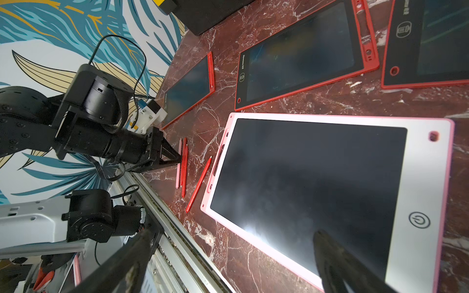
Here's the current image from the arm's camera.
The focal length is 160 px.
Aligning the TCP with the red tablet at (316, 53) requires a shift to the right.
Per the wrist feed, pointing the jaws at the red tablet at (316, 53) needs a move up.
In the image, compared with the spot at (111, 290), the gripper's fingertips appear higher.
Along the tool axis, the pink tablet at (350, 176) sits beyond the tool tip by 0.091 m.
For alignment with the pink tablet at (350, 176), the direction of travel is right.
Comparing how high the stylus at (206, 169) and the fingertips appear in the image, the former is higher.
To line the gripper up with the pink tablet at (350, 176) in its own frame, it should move 0.136 m to the right and 0.027 m down.
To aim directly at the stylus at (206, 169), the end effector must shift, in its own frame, down.
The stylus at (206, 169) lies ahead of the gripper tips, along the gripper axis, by 0.216 m.
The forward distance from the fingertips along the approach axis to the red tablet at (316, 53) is 0.233 m.
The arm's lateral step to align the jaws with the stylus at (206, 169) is 0.052 m to the left.
